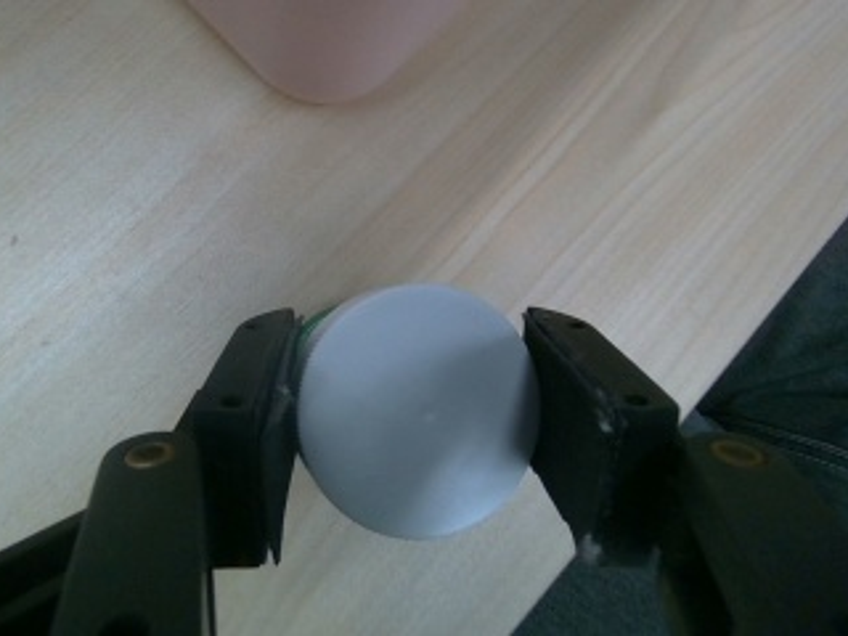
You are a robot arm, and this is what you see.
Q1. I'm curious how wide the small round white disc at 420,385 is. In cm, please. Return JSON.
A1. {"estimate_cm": 3.4}

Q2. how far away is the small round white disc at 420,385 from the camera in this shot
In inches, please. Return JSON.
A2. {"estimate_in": 3.0}

